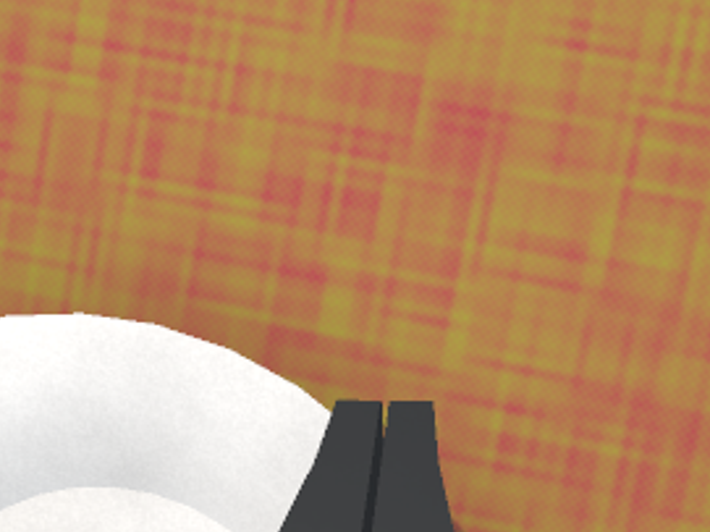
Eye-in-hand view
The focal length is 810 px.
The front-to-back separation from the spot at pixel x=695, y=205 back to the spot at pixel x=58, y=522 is 0.024 meters.
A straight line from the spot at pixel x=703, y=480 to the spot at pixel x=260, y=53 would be 0.113 meters long.
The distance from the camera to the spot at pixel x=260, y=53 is 0.155 meters.
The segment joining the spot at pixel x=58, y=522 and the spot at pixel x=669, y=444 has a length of 0.115 meters.
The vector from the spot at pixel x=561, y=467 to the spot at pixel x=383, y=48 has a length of 0.084 meters.
